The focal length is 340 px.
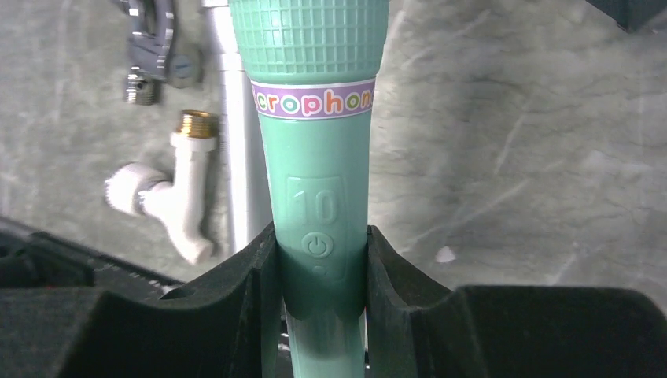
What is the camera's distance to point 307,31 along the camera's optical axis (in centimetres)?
7.8

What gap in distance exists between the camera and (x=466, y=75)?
0.16 meters

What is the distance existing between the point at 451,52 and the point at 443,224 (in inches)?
3.41

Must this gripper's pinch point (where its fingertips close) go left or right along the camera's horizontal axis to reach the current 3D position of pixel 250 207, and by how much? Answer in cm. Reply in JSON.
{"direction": "left", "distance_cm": 4.6}

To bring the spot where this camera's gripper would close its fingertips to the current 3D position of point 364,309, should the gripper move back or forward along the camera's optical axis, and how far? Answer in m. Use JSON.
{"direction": "back", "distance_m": 0.022}

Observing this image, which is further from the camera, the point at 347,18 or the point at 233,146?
the point at 233,146

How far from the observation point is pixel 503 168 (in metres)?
0.16

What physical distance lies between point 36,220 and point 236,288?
43.0cm

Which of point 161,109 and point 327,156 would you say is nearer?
point 327,156

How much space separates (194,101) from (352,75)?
192 millimetres

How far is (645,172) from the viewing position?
14.0 centimetres

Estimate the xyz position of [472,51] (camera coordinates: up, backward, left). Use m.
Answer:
(0.064, -0.161, -0.063)

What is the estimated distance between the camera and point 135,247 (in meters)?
0.30

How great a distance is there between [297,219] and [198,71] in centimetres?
17.6

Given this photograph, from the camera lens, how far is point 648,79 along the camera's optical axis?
135 mm

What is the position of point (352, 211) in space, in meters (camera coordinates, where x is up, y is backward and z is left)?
(-0.007, -0.105, -0.004)

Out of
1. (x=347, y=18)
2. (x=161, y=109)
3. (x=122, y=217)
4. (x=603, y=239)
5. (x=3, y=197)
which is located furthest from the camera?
(x=3, y=197)

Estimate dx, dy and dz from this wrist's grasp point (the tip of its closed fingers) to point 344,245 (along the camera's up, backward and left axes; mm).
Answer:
(0, 42, -7)

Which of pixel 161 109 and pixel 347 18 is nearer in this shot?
pixel 347 18

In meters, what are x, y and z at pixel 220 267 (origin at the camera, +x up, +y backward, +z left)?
(-0.022, -0.094, 0.033)

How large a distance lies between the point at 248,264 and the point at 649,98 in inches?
6.53

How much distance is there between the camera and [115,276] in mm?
321

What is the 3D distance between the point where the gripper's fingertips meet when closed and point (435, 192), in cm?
6.6

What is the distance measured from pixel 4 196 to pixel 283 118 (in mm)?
487

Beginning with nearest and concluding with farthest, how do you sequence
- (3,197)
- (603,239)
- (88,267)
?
(603,239) → (88,267) → (3,197)

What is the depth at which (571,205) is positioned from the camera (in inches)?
6.05

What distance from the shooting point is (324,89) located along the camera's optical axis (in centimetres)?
8.6
